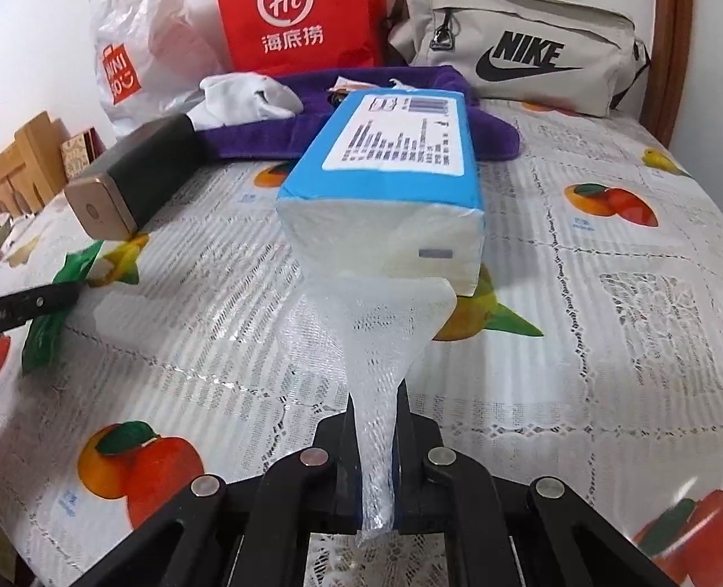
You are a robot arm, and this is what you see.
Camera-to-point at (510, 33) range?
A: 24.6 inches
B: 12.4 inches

B: 12.4 inches

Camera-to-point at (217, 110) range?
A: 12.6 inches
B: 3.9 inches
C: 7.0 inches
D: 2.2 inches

A: 12.6 inches

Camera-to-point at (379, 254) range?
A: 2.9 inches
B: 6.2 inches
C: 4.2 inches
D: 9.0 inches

B: 6.2 inches

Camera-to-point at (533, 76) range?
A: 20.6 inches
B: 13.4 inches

B: 13.4 inches

